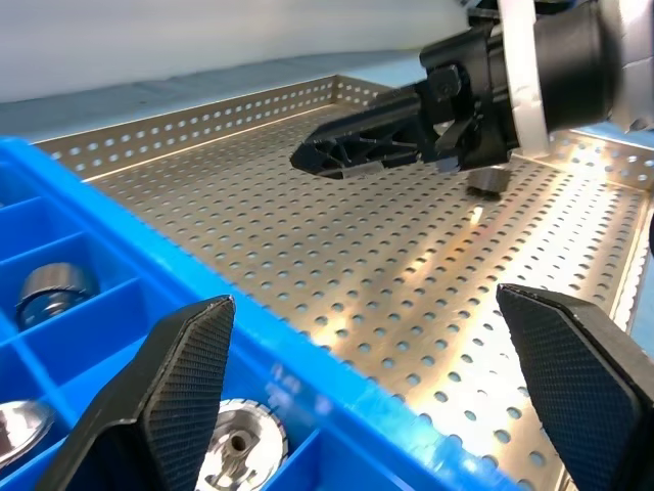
nearest to cam (the surface at <532, 203>|the surface at <575, 322>) = surface at <575, 322>
the surface at <614, 147> z-depth (centimeters) = 38.7
the surface at <504, 396> camera range (centimeters) = 19.8
distance from camera to the surface at <242, 393> (centimeters) = 16.4
the surface at <575, 322> / the surface at <161, 329> distance (centimeters) = 8.0
